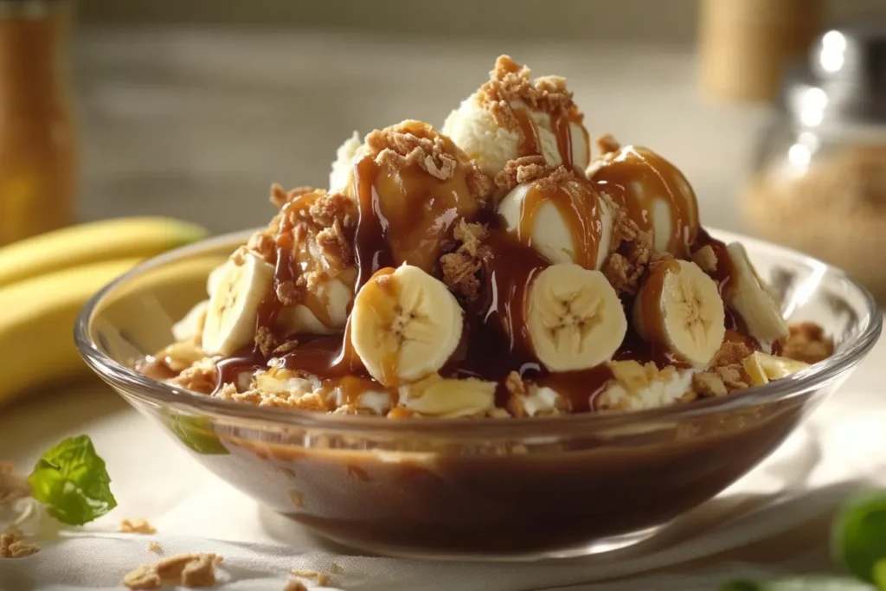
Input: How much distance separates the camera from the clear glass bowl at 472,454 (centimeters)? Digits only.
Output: 48.3
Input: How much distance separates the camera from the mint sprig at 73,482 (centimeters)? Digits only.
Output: 55.4
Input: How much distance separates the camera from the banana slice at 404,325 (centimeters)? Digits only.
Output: 50.3
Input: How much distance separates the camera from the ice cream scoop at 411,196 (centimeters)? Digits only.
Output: 52.5
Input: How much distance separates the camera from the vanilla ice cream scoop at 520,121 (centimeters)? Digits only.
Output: 54.6
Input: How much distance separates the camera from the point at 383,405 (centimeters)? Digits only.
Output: 50.5
